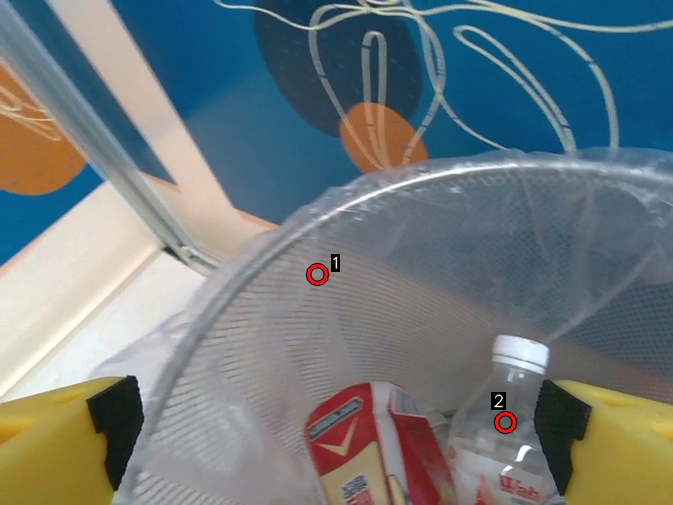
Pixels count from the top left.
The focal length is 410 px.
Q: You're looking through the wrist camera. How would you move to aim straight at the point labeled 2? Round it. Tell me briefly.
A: 4 inches right and 5 inches down.
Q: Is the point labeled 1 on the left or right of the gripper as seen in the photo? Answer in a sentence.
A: Pretty sure it's left.
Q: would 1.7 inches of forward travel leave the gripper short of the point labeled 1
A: Yes.
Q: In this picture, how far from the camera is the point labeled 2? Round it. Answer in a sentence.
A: The camera is 10 inches from the point labeled 2.
